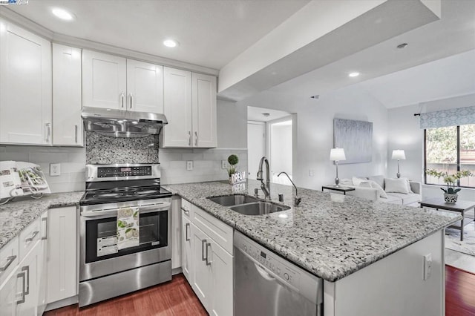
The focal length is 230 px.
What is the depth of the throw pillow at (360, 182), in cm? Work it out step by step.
Edges: (351, 181), (370, 183)
Physical span ~ 37.2 cm
Apparent span = sqrt((370 - 351)**2 + (183 - 181)**2) = 19 px
Depth = focal length * physical span / apparent span = 230 * 37.2 / 19 = 450.3 cm
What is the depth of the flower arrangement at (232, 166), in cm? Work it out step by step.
Edges: (230, 155), (231, 176)
Physical span ~ 29.4 cm
Apparent span = sqrt((231 - 230)**2 + (176 - 155)**2) = 21 px
Depth = focal length * physical span / apparent span = 230 * 29.4 / 21 = 322.0 cm
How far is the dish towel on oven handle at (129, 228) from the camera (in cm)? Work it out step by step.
Edges: (127, 207), (127, 248)
Physical span ~ 36.2 cm
Apparent span = 248 - 207 = 41 px
Depth = focal length * physical span / apparent span = 230 * 36.2 / 41 = 203.1 cm
